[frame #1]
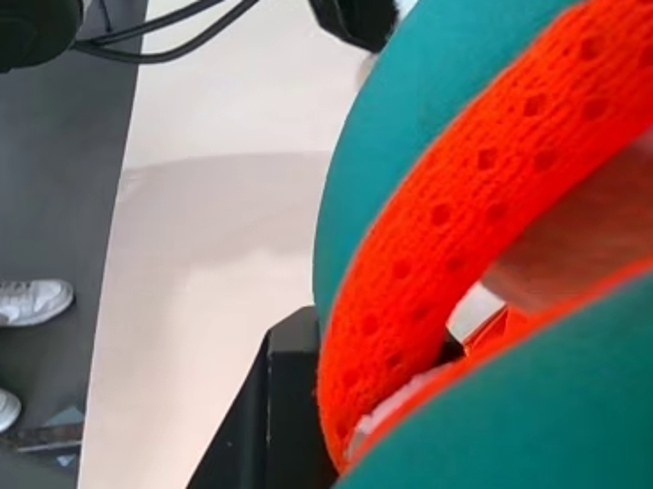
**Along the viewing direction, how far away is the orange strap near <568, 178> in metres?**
0.060

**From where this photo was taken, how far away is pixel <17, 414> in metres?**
1.072

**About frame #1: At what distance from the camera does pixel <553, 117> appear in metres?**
0.056

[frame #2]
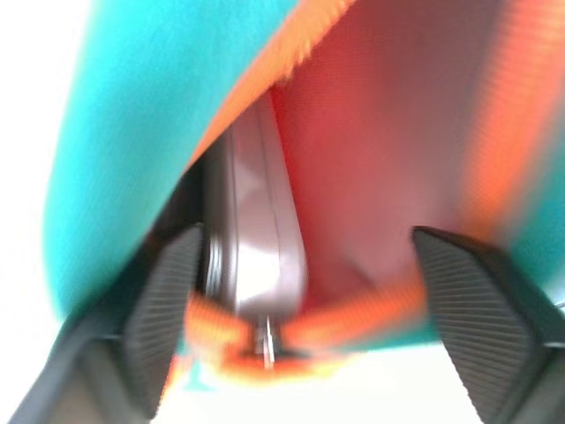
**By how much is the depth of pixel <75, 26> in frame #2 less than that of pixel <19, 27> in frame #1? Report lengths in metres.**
0.176

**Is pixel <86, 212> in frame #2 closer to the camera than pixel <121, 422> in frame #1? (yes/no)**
yes

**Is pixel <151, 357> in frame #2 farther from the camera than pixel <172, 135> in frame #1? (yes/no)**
no

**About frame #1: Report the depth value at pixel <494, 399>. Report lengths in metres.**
0.056

